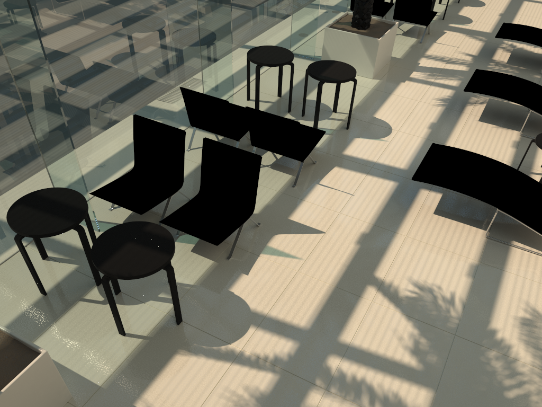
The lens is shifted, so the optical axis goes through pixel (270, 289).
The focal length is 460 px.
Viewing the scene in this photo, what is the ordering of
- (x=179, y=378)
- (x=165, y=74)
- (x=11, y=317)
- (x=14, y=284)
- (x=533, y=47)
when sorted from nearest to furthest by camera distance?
(x=179, y=378) → (x=11, y=317) → (x=14, y=284) → (x=165, y=74) → (x=533, y=47)

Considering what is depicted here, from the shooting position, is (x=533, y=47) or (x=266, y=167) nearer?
(x=266, y=167)

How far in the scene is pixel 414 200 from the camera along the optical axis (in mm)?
5720

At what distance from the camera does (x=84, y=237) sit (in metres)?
4.13

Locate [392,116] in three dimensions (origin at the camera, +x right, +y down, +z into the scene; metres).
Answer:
(1.88, -2.67, 7.16)

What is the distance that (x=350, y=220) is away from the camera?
5407mm

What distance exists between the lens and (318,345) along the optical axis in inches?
164

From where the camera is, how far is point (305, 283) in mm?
4694

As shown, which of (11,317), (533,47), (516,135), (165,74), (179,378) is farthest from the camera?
(533,47)

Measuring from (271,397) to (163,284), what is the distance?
1631mm

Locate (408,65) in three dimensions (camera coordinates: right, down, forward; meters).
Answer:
(2.54, -4.13, 8.52)

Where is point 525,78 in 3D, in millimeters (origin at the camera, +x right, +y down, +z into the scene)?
(4589, -3808, 8327)

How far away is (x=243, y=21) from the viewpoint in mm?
6945

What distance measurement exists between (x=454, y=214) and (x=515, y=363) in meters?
2.12

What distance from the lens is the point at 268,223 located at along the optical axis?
5.31 m

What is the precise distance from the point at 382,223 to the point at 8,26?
403 centimetres

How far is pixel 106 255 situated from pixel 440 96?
644 centimetres

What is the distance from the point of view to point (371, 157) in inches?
250

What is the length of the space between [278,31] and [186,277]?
554cm

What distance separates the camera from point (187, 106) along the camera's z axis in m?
5.87

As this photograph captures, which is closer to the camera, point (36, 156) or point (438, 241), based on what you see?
point (36, 156)

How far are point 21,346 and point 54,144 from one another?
213cm
